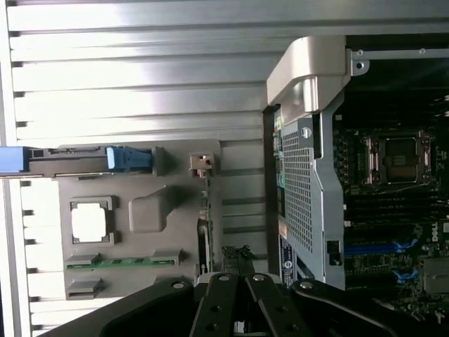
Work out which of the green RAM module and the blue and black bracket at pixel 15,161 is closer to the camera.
the blue and black bracket
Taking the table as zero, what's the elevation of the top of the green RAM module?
3.2 cm
